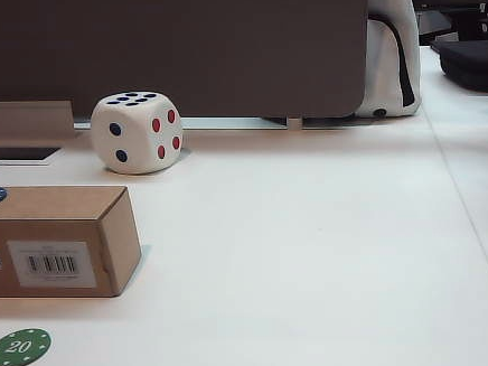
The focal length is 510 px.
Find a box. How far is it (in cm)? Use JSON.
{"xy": [50, 241], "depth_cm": 37.6}
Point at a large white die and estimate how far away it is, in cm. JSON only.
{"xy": [135, 125], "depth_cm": 58.5}
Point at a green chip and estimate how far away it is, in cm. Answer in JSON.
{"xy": [21, 347], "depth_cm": 34.6}
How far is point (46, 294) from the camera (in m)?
0.398
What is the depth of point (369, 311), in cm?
37.2
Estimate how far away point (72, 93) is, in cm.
75.2
